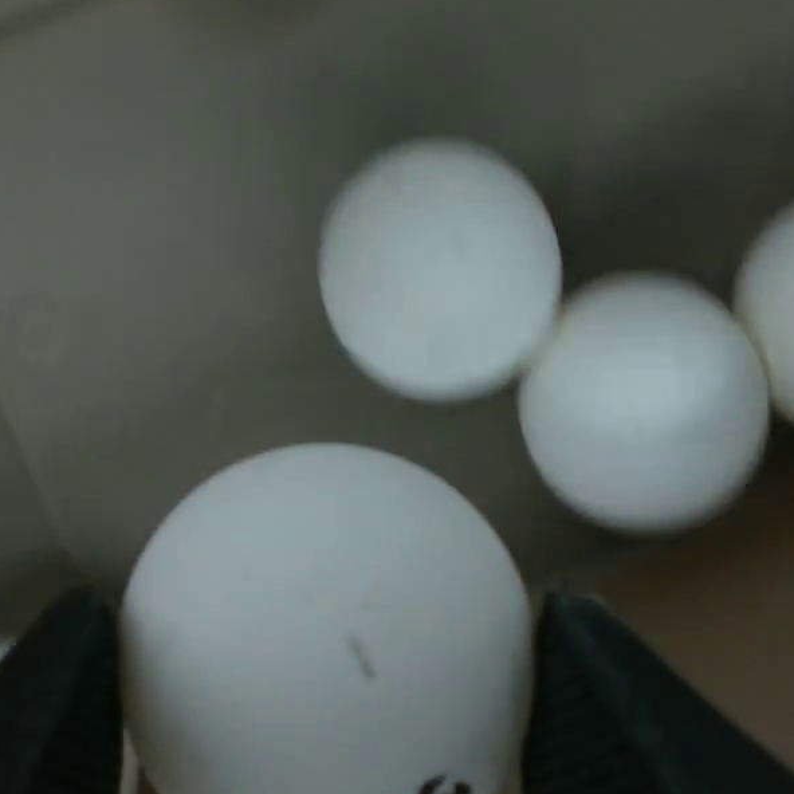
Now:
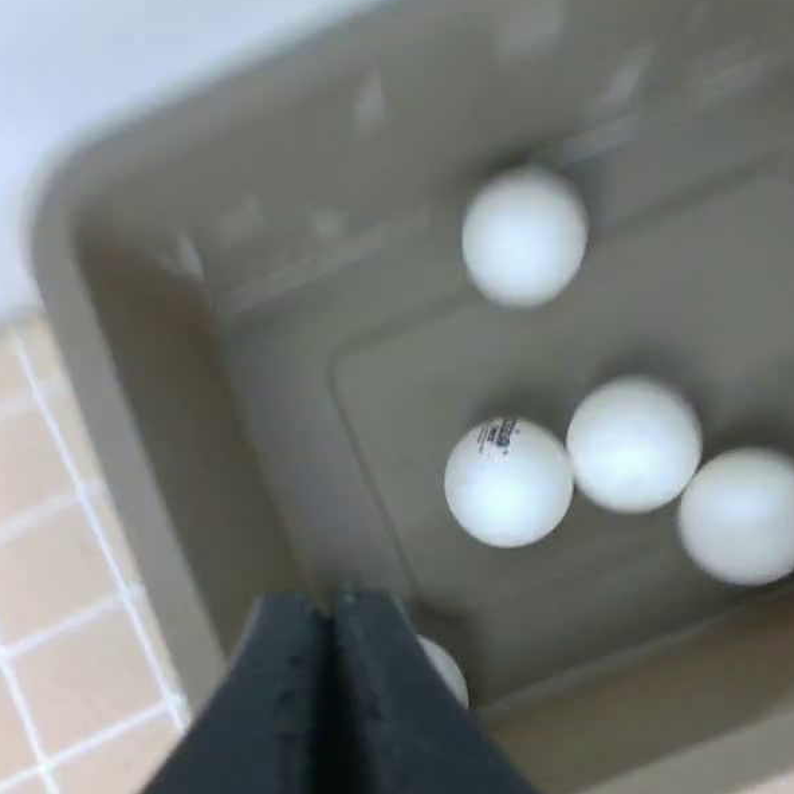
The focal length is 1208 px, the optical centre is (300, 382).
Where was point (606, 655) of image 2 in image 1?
hidden
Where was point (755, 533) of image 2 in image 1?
[663, 447]
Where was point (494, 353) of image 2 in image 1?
[190, 87]
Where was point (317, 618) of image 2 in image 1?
on the gripper
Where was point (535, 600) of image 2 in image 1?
hidden
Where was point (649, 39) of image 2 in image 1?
out of view
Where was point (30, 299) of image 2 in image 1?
out of view
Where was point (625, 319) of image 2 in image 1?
[431, 26]
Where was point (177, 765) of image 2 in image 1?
on the gripper
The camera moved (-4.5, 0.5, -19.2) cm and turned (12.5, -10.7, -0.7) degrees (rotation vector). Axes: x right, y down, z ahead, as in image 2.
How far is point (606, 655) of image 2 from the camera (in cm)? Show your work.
Match in image 1: hidden, so can't triangulate
Depth: about 39.7 cm
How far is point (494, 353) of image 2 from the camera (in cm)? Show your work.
Match in image 1: (190, 87)
Lens distortion: small
Without the rotation = (190, 87) rotated by (-12.5, 10.7, 0.7) degrees = (419, 357)
Parallax in x = 419 - 494 = -75 px
Pixels from centre = 419 - 300 = 119 px
Depth = (focal length * move right - pixels from centre * move ahead) / parallax = (1208 * (-4.5) - 119 * (-19.2)) / (-75) = (-5436 - (-2284.8)) / (-75) = -3151.2 / (-75) = 42.0 cm
